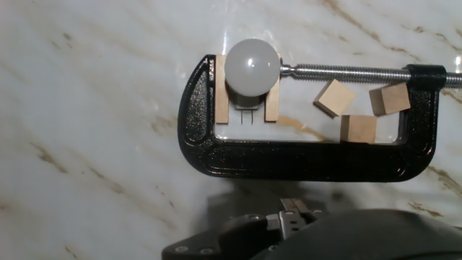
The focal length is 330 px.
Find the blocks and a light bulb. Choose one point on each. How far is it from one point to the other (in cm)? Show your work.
Blocks: at (359, 129), depth: about 36.0 cm
Light bulb: at (252, 66), depth: about 27.5 cm
Offset across the image: about 13.3 cm
Depth offset = 36.0 - 27.5 = 8.5 cm
Straight-line distance = sqrt(offset across the image^2 + depth offset^2) = sqrt(13.3^2 + 8.5^2) = 15.8 cm
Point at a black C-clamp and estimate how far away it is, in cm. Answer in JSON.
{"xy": [303, 159], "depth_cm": 37.7}
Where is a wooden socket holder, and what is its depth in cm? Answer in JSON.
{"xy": [219, 91], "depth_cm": 36.1}
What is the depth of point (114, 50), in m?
0.38
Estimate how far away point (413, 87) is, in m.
0.37
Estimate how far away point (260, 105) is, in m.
0.38
